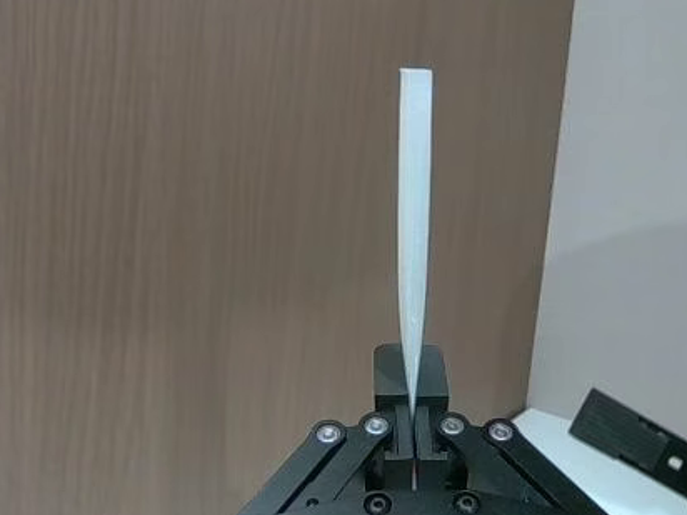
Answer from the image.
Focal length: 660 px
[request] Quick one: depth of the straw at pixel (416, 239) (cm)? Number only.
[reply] 17
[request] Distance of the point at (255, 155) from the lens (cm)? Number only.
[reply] 38
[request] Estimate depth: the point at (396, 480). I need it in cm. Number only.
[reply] 16
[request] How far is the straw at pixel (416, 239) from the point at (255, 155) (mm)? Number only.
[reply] 234
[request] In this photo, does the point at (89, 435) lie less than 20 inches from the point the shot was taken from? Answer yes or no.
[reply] yes
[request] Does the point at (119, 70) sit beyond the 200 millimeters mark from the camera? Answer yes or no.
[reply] yes
